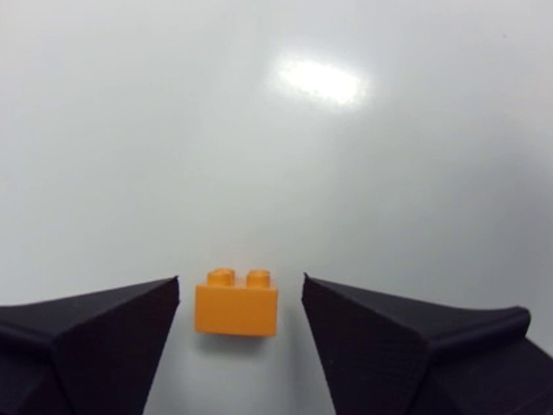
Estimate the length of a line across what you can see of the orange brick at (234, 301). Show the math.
True span ~ 3.3 cm
Endpoints: (194, 300), (275, 303)
Apparent span = sqrt((275 - 194)**2 + (303 - 300)**2) = 81 px
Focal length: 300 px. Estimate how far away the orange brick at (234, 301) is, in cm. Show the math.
Distance = focal length * true span / apparent span = 300 * 3.3 / 81 = 12.2 cm
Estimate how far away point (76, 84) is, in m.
0.165
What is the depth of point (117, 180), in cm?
15.3
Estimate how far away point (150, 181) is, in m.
0.150
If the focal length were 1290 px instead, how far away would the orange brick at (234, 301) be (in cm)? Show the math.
Distance = focal length * true span / apparent span = 1290 * 3.3 / 81 = 52.6 cm
